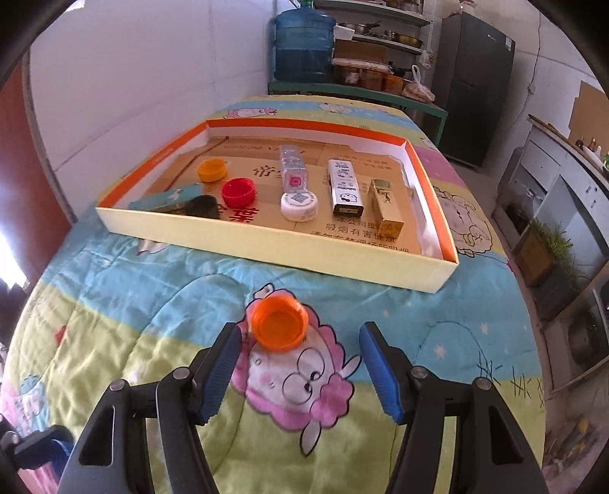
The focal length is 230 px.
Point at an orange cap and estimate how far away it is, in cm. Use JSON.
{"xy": [278, 319], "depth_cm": 12.9}
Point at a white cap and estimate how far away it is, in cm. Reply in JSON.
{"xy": [299, 206], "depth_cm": 17.9}
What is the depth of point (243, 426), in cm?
9.5
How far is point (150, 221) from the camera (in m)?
0.148
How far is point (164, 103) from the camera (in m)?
0.293
